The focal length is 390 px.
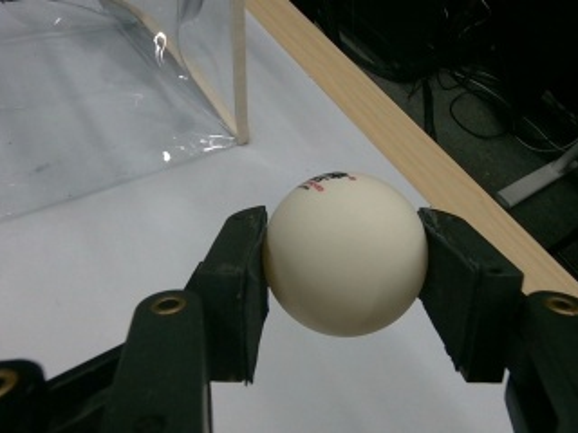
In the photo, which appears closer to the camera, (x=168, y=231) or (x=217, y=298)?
(x=217, y=298)

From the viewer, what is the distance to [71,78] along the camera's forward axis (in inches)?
14.53

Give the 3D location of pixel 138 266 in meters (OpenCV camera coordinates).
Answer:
(-0.103, 0.034, 0.275)

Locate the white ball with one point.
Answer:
[344,253]

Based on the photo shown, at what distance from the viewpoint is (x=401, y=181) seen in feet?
1.212

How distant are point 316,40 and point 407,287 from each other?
0.505m

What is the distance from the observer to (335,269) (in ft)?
0.252

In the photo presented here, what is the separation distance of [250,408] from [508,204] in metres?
1.270

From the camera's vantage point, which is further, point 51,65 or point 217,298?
point 51,65

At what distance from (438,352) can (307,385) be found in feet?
0.324

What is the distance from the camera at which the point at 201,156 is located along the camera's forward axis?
34.3cm

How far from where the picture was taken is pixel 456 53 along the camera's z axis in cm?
161.2

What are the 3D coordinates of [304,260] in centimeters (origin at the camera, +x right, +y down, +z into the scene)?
(0.3, 0.9, 8.0)

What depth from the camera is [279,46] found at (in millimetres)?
467

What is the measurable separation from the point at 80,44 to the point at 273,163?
234mm

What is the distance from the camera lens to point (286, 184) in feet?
1.119

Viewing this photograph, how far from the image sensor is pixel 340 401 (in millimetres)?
246

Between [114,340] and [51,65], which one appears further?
[51,65]
